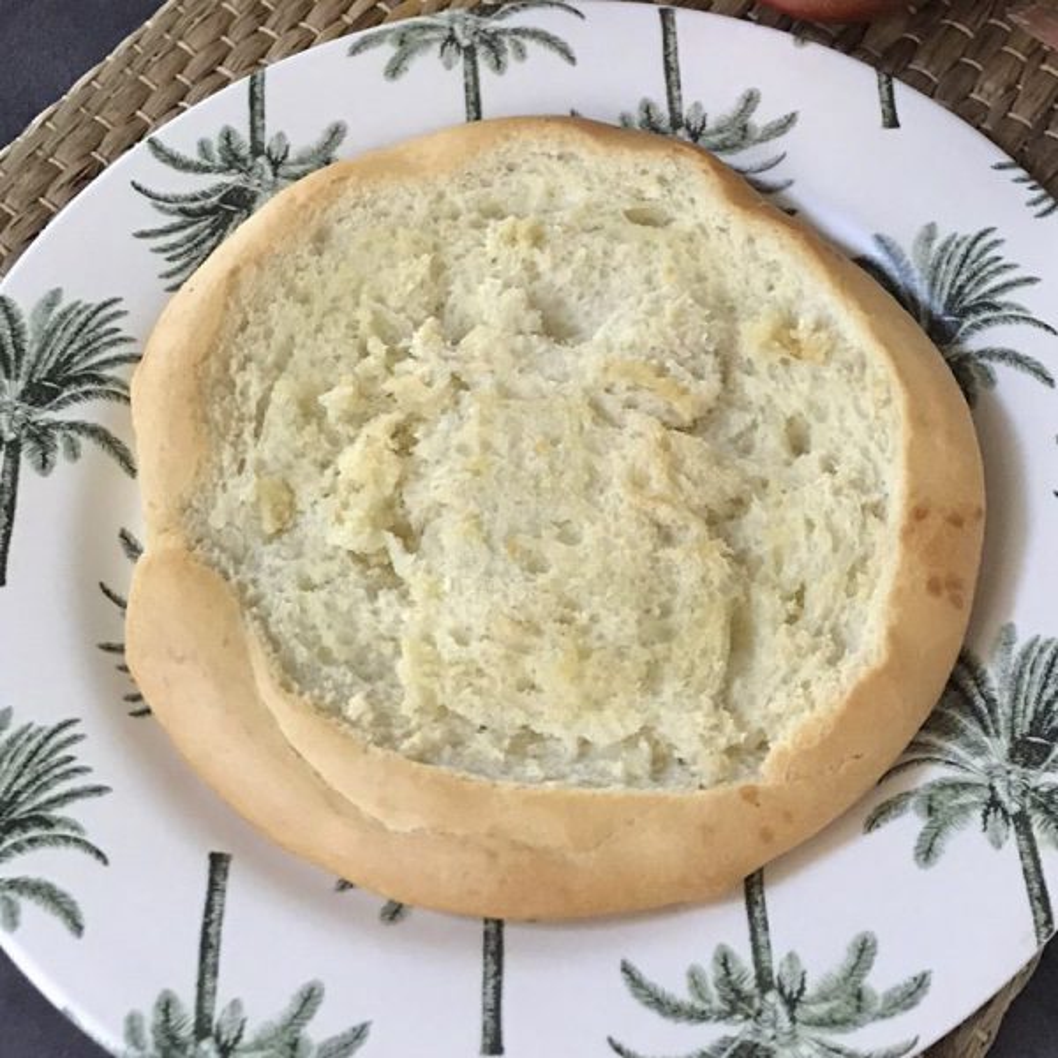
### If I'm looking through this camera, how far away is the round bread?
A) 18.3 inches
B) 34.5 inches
A)

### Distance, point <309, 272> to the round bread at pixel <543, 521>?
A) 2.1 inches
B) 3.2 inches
B)

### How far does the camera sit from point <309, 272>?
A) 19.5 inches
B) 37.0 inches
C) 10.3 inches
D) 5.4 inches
A)

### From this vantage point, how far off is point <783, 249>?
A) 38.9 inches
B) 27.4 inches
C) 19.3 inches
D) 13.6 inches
C)

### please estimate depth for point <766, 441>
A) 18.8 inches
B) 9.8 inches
A)

